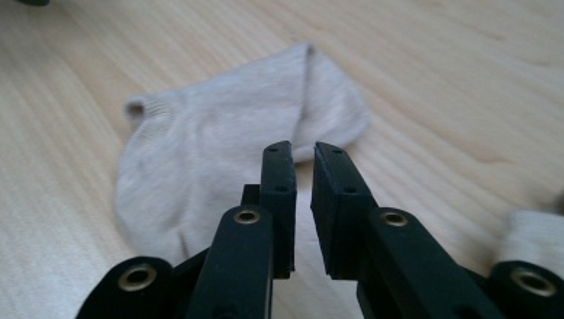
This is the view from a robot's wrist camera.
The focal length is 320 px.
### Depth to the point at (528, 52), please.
213mm

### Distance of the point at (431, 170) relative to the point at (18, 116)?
207mm

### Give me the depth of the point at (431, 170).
157mm

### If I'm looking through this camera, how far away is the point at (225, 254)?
59mm

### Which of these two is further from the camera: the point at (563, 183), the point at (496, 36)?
the point at (496, 36)

